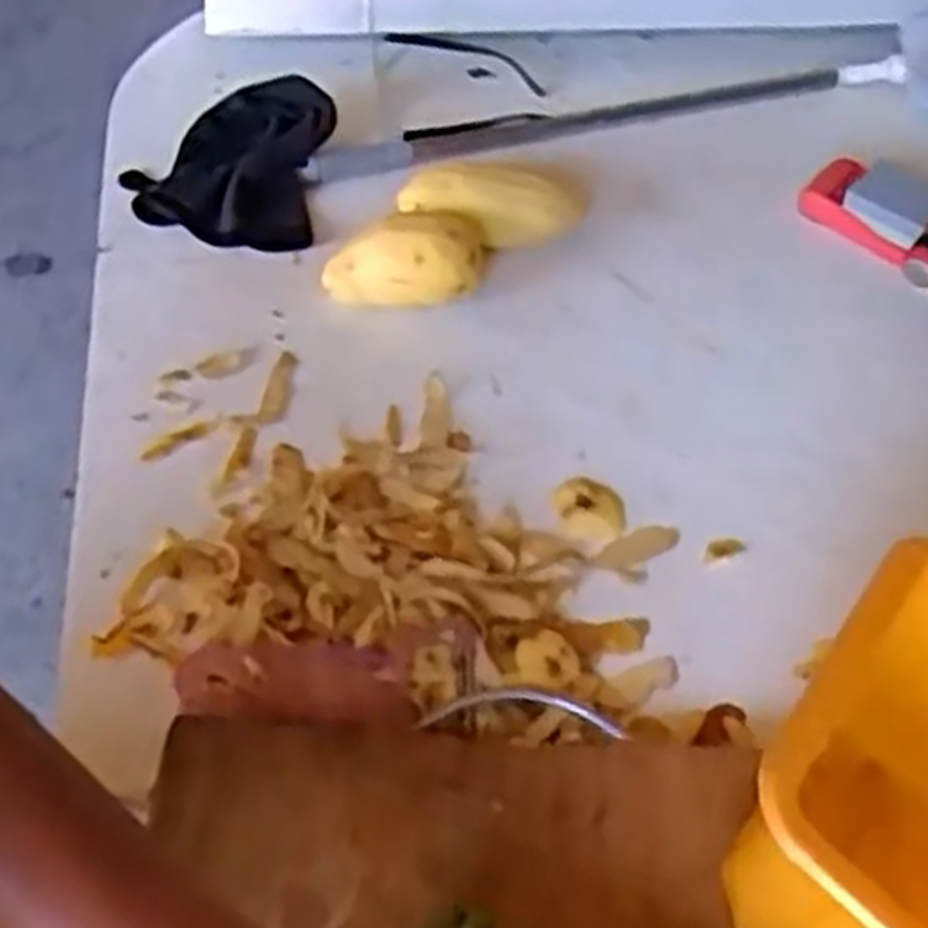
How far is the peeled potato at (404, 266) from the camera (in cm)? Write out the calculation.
Edge pixels: (324, 264), (486, 264)
True span ≈ 10.4 cm
Span in the image = 486 - 324 = 162 px
Focal length ≈ 1240 px
Depth = focal length * true span / span in the image = 1240 * 10.4 / 162 = 79.6 cm
